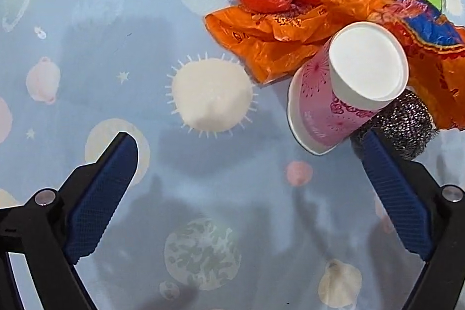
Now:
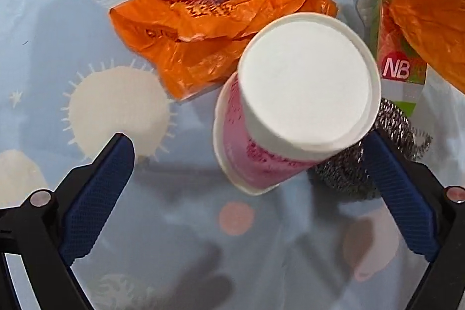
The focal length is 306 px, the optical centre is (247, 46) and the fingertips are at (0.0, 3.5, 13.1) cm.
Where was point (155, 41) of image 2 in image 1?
[243, 41]
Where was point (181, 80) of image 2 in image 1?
[268, 68]
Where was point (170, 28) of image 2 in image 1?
[261, 31]
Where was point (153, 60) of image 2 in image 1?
[243, 54]
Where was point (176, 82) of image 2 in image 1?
[265, 69]
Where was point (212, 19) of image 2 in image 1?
[292, 28]
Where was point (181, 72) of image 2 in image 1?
[267, 63]
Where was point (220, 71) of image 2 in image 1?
[292, 65]
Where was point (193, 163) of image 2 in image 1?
[269, 131]
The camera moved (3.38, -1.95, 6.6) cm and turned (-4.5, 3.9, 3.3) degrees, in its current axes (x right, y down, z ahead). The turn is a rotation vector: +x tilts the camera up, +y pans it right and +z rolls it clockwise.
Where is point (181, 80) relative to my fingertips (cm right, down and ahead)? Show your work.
Match in image 1: (268, 68)
Lens distortion: small
Corrected for the turn = (268, 68) rotated by (4.5, -3.9, -3.3) degrees = (248, 43)
Shift in x = 248 - 181 = 67 px
Pixels from centre = 248 - 247 = 1 px
Depth = (focal length * move right - pixels from centre * move ahead) / shift = (306 * 3.38 - 1 * 6.6) / 67 = (1034.28 - 6.6) / 67 = 1027.68 / 67 = 15.3 cm
Right of the camera = (x - centre x) * depth / focal length = (181 - 247) * 15.3 / 306 = -3.3 cm
Down from the camera = (y - centre y) * depth / focal length = (80 - 46) * 15.3 / 306 = 1.7 cm
From the fingertips = (right, down, depth) - fingertips = (-3.3, 1.7, 15.3) - (0.0, 3.5, 13.1) = (-3.3, -1.8, 2.2) cm
Would the fingertips close on that exact spot? no
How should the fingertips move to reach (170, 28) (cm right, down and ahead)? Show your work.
Match in image 1: (261, 31)
Lens distortion: small
Corrected for the turn = (261, 31) rotated by (4.5, -3.9, -3.3) degrees = (239, 7)
Shift in x = 239 - 170 = 69 px
Pixels from centre = 239 - 247 = -8 px
Depth = (focal length * move right - pixels from centre * move ahead) / shift = (306 * 3.38 - (-8) * 6.6) / 69 = (1034.28 - (-52.8)) / 69 = 1087.08 / 69 = 15.8 cm
Right of the camera = (x - centre x) * depth / focal length = (170 - 247) * 15.8 / 306 = -4.0 cm
Down from the camera = (y - centre y) * depth / focal length = (28 - 46) * 15.8 / 306 = -0.9 cm
From the fingertips = (right, down, depth) - fingertips = (-4.0, -0.9, 15.8) - (0.0, 3.5, 13.1) = (-4.0, -4.4, 2.7) cm
Would the fingertips close on that exact spot? no
